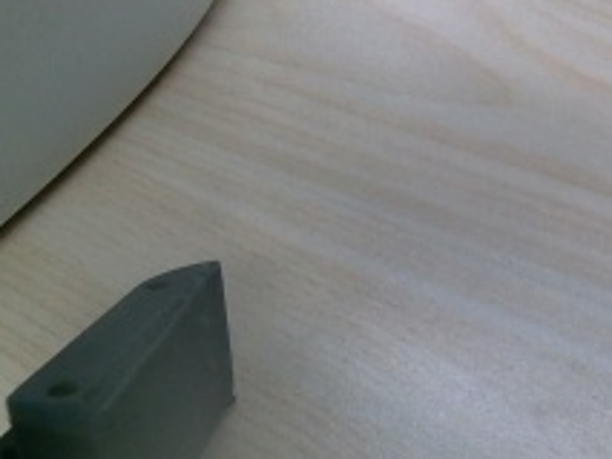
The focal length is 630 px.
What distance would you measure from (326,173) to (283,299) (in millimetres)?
33

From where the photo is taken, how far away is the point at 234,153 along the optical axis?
15.6cm

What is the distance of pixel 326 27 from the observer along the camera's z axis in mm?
173

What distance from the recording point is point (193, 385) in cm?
9.1

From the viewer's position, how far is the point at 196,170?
0.155 metres

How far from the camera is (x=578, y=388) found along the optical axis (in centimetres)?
11.4

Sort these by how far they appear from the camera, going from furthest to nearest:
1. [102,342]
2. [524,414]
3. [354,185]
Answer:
1. [354,185]
2. [524,414]
3. [102,342]

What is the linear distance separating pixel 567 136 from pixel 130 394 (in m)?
0.113

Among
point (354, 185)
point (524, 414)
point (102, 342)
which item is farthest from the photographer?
point (354, 185)

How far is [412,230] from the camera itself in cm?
13.6

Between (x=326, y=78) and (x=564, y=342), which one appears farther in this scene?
(x=326, y=78)

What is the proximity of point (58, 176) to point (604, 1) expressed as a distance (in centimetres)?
15.2

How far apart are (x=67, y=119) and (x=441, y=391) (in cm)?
11.9

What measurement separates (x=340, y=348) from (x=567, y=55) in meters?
0.096

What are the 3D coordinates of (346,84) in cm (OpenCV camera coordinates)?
(1.1, -3.7, 16.1)

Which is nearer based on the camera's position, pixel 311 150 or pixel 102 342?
pixel 102 342

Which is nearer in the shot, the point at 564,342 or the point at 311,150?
the point at 564,342

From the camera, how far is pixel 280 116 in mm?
159

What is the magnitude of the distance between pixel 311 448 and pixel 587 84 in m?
0.109

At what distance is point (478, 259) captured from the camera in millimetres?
130

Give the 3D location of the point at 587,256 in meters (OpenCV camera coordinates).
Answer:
(0.060, 0.006, 0.125)

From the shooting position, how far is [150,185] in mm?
158

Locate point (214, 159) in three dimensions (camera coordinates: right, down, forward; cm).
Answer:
(-2.1, -1.7, 15.6)
